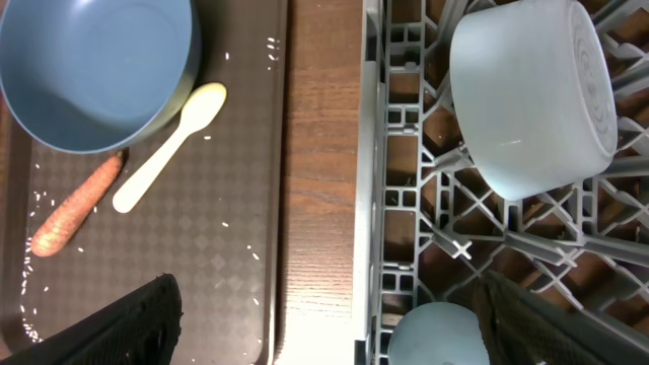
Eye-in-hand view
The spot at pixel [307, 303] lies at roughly 29.2 cm from the camera.
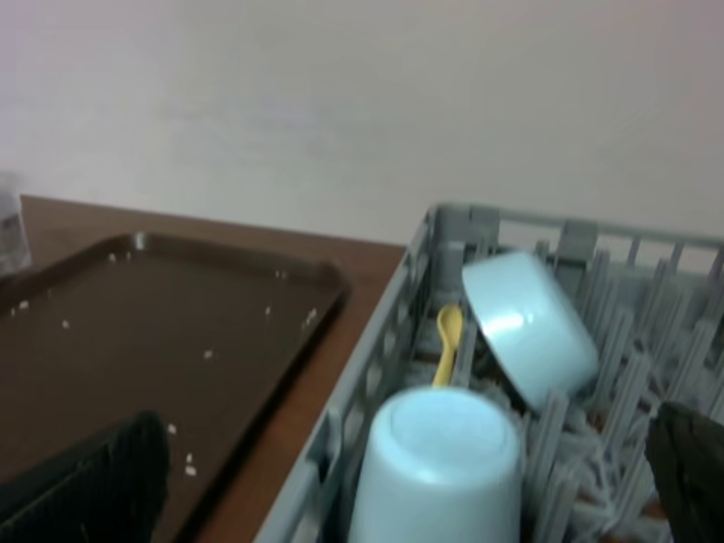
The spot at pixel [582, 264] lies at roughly 47.9 cm from the camera.
